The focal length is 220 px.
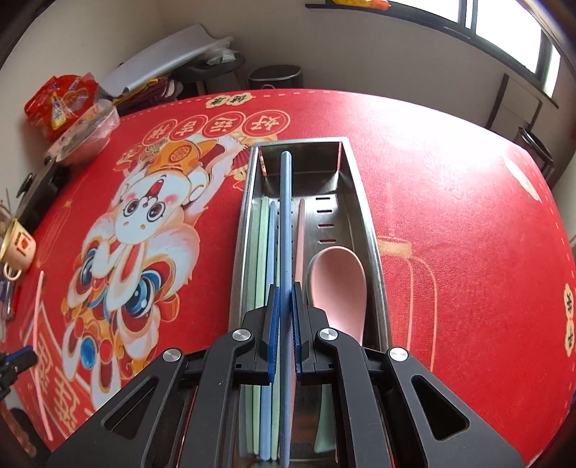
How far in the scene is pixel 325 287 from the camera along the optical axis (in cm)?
13.5

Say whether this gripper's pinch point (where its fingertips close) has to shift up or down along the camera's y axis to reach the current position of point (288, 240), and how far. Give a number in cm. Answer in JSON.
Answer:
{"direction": "up", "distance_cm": 3.6}

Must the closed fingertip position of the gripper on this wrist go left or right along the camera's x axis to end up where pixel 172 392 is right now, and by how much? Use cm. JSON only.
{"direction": "left", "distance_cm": 3.4}

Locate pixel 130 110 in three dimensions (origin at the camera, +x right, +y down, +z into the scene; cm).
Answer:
(-53.3, -44.7, 53.9)

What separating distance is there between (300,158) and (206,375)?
8.12 inches

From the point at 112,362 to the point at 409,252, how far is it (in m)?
0.300

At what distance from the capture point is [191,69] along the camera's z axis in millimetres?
649

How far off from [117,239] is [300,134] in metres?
0.272

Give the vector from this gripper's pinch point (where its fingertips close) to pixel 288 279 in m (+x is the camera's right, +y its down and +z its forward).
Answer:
(0.002, -0.015, -0.009)

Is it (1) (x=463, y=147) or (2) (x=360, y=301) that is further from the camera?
(1) (x=463, y=147)

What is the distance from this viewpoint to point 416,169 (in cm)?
22.3

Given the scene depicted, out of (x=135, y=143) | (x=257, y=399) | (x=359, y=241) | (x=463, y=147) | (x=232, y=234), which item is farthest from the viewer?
(x=135, y=143)

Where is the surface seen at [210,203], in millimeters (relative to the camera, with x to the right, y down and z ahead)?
(-78, -38, 226)

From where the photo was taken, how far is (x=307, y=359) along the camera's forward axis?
0.067 metres

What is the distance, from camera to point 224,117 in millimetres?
325

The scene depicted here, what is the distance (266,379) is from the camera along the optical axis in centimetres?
6.2

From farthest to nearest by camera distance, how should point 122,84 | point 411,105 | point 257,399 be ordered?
point 122,84
point 411,105
point 257,399

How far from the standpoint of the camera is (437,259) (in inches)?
6.58

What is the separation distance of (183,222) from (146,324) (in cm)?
11.1

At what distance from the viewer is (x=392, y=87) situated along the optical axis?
79.5cm

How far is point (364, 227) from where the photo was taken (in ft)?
0.485

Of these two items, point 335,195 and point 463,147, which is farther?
point 463,147

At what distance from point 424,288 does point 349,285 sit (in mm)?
81

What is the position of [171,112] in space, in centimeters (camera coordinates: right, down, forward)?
(-24.2, -27.5, 38.1)

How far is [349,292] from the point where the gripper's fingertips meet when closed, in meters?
0.041

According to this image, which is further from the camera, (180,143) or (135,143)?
(135,143)

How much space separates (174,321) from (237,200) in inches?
5.21
